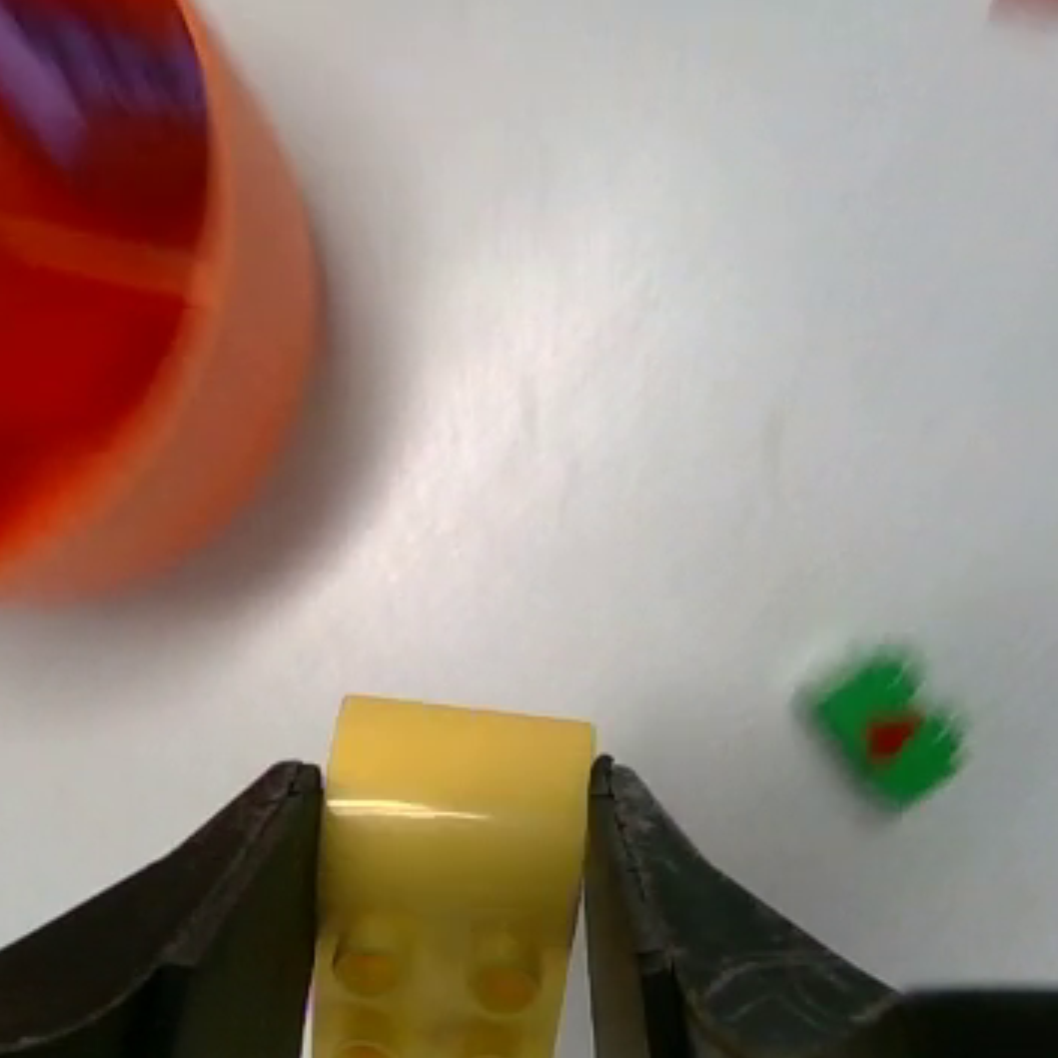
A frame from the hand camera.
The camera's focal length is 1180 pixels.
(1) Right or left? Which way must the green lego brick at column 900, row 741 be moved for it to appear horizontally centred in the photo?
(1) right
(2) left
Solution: 2
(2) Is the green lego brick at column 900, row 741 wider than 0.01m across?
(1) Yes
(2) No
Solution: 1
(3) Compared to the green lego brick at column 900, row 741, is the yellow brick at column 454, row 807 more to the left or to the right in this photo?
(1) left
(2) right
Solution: 1
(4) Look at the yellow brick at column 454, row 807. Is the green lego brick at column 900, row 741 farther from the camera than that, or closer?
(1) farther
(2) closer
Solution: 1
